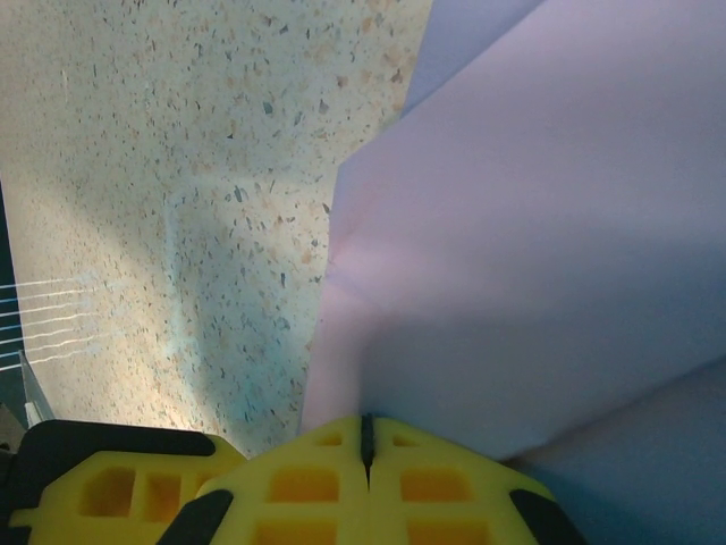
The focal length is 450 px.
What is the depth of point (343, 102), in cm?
9.0
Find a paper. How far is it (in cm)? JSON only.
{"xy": [525, 277], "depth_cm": 6.5}
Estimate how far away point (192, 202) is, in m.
0.15
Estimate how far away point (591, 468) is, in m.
0.06
